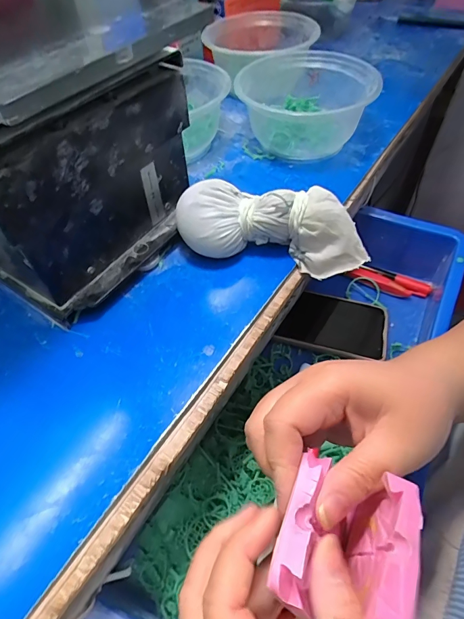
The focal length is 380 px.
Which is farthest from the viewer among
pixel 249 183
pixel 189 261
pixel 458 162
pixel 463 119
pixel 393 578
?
pixel 458 162

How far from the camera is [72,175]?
22.1 cm

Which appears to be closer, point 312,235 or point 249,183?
point 312,235

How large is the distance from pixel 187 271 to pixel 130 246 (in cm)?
4.8

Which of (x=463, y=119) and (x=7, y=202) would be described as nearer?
(x=7, y=202)

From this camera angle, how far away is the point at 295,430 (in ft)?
0.567

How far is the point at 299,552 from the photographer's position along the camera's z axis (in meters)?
0.147

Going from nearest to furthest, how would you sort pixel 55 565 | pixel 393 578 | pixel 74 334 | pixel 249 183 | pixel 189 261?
pixel 393 578
pixel 55 565
pixel 74 334
pixel 189 261
pixel 249 183

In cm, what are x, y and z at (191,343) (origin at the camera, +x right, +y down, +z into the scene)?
(-2.8, 2.3, 26.1)

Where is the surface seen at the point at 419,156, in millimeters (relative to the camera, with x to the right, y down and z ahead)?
(423, -344, 855)

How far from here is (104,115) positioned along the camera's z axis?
0.224 metres

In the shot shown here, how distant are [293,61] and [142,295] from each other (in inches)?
12.17

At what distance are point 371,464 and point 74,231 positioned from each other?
21.8cm

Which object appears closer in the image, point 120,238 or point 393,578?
point 393,578

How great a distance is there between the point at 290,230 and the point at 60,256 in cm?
16.3

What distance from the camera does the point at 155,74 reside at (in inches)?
10.05

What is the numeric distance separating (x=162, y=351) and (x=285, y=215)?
132 mm

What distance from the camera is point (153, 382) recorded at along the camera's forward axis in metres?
0.244

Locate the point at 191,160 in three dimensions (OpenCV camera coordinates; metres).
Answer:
(-0.043, -0.155, 0.395)

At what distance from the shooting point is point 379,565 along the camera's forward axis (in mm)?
152

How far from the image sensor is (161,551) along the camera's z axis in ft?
0.952

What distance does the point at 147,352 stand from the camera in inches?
10.13

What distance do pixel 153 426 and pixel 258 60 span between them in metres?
0.377
